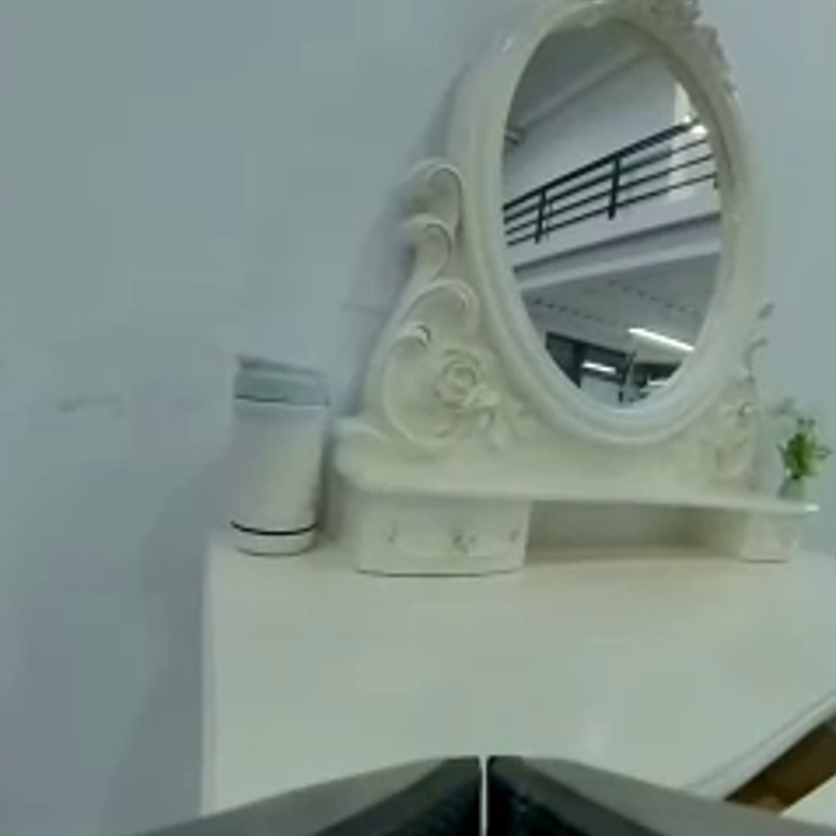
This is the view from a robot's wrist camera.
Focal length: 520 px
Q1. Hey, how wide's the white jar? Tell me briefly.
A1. To fit around the white jar, the fingers should spread 3.3 inches.

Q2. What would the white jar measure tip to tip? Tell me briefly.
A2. The true length of the white jar, not its pixel size, is 6.4 inches.

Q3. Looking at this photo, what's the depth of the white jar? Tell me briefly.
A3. Relative to the camera, the white jar sits at a depth of 18.2 inches.

